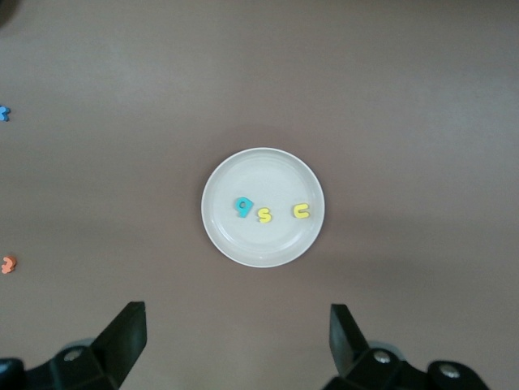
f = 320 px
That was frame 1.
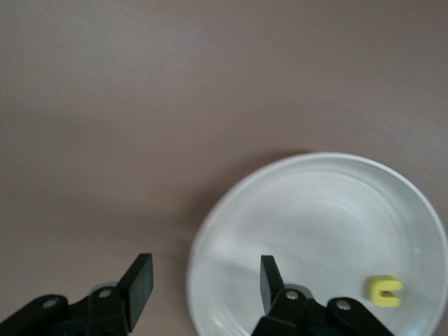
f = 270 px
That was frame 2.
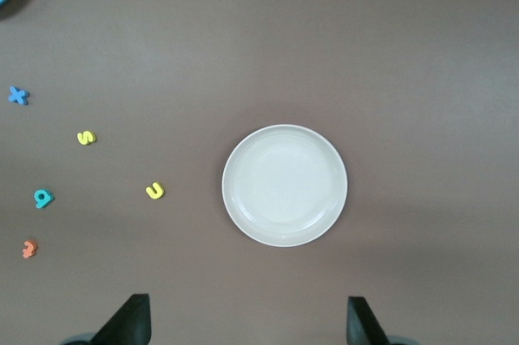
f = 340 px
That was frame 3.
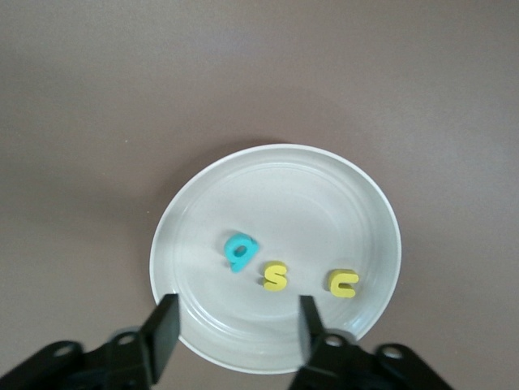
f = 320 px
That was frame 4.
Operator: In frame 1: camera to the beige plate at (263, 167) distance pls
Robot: 513 millimetres.
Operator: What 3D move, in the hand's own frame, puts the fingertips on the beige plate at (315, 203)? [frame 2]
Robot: 82 millimetres right, 26 millimetres up, 54 millimetres forward.
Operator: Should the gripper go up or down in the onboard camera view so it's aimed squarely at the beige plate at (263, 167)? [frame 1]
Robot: Up.
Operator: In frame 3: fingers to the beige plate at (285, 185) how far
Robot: 394 millimetres.
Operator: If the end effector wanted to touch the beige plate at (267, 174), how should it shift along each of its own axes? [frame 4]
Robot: 17 millimetres right, 67 millimetres up, 88 millimetres forward.
